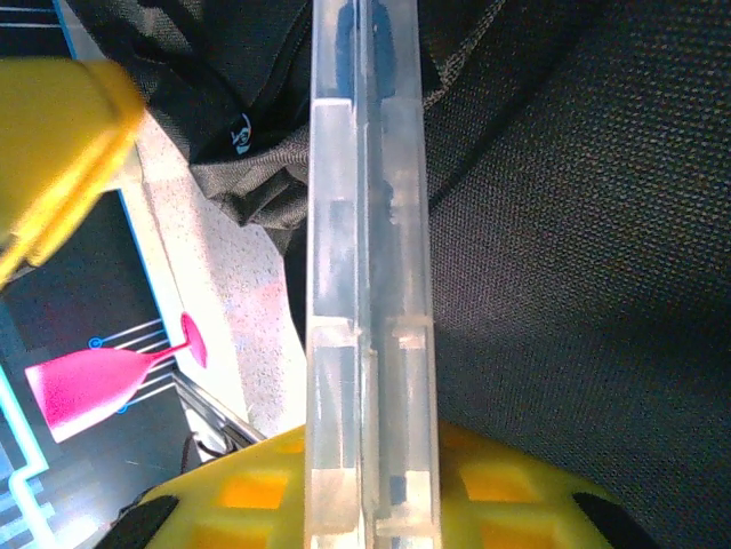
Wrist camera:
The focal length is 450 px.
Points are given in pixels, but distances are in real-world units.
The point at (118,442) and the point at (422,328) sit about 78.4 cm from each other.
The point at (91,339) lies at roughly 65.6 cm from the camera.
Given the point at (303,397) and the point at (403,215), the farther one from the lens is the point at (303,397).
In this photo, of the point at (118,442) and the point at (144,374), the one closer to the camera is the point at (144,374).
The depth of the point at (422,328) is 6.1 cm.
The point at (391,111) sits 6.8 cm from the camera.
